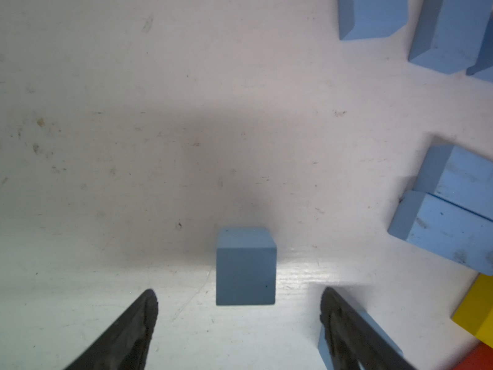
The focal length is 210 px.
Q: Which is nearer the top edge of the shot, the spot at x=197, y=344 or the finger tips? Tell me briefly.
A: The finger tips are nearer the top of the shot than the spot at x=197, y=344.
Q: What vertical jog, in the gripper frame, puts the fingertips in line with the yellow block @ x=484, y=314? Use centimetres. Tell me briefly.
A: Offset is 3.8 cm down.
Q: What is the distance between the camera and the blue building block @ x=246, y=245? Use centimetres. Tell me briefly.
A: I'd say 10.5 cm.
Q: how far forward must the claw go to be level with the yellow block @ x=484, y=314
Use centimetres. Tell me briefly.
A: 1.7 cm or so.
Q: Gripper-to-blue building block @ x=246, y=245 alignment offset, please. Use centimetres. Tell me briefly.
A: The move is 0.3 cm right and 1.4 cm up.
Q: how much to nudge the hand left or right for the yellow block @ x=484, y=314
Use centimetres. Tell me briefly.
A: 15.1 cm right, approximately.
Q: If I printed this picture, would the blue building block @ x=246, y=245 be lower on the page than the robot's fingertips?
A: No.
